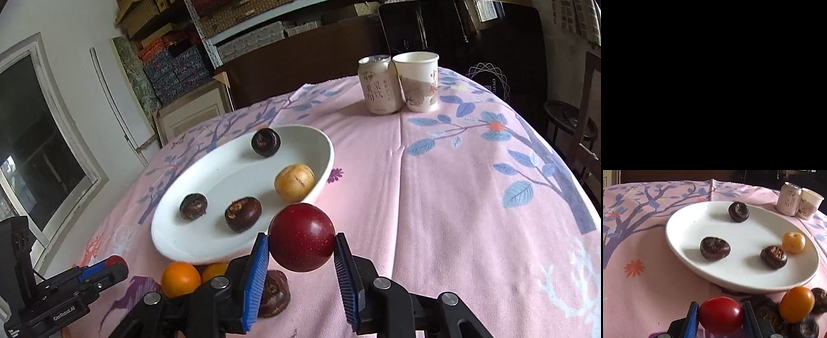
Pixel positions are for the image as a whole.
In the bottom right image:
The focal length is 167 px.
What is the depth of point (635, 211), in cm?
33.7
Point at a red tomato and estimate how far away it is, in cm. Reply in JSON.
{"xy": [721, 316], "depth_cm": 10.4}
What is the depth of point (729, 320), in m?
0.104
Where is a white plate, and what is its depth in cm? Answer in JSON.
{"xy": [695, 217], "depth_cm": 31.7}
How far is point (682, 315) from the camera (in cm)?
17.7
